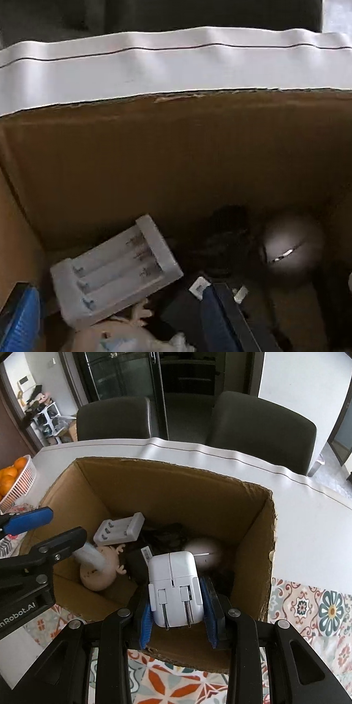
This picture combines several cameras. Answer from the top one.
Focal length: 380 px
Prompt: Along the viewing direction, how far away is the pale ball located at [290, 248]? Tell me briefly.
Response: About 242 millimetres.

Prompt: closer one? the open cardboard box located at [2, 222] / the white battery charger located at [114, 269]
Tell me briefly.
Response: The open cardboard box, I think.

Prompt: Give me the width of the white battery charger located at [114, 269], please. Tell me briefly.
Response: Looks like 43 millimetres.

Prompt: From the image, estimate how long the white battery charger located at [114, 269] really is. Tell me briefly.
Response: close to 76 millimetres

